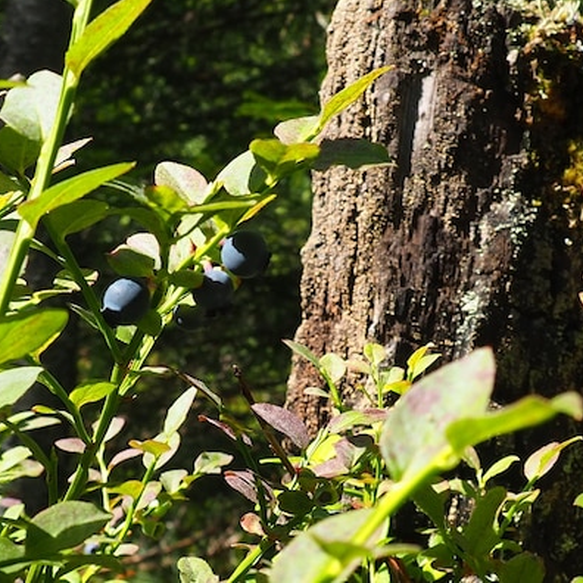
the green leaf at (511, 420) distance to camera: 157 mm
